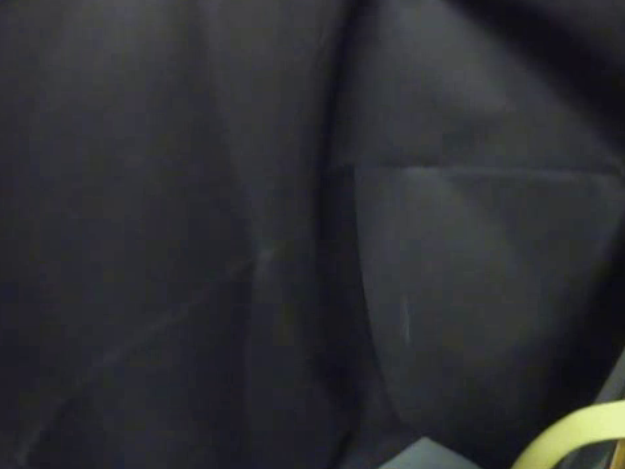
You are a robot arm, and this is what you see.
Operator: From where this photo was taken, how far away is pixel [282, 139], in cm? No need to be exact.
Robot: 47 cm
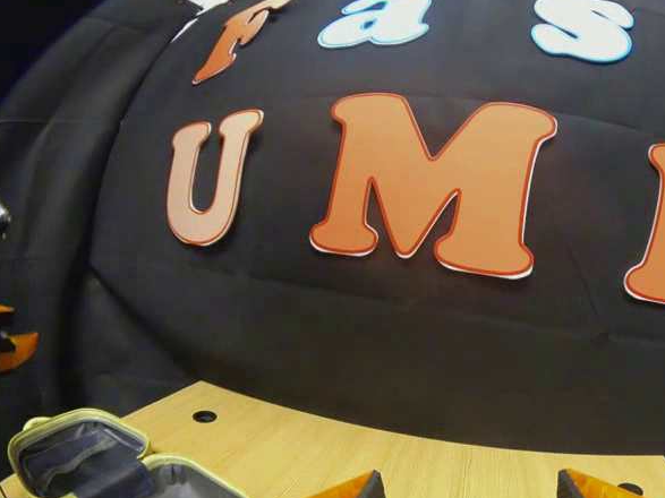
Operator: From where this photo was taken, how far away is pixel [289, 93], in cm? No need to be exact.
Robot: 64 cm
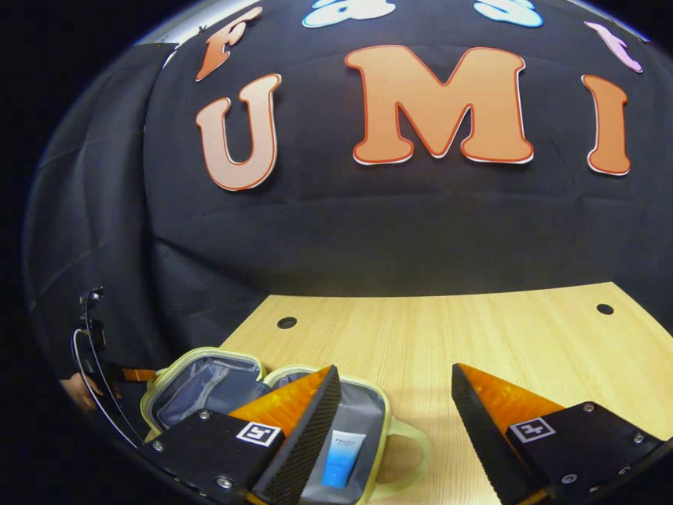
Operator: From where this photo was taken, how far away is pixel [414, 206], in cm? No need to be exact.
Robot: 47 cm
